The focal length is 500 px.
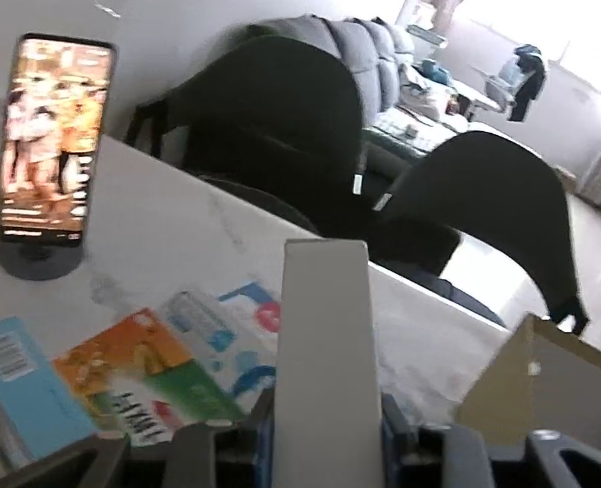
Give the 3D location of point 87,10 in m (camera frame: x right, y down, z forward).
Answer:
(-0.361, -0.399, 0.720)

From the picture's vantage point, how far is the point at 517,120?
12.599 feet

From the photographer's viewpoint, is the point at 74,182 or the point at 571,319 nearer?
the point at 74,182

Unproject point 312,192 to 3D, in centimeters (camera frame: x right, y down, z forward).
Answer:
(2.7, -12.2, 116.3)

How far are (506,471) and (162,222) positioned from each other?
455 mm

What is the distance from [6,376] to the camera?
212mm

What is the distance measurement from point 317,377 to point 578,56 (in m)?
4.757

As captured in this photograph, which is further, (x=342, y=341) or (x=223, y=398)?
(x=223, y=398)

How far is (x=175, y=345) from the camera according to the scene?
0.290 meters

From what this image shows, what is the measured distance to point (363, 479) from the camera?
0.103 metres

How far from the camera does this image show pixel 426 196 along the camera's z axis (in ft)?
3.543

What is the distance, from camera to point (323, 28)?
1.670 m

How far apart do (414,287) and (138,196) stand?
322mm

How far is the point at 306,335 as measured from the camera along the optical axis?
13.6 centimetres

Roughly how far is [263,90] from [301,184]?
24.3 cm

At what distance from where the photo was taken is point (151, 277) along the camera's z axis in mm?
424
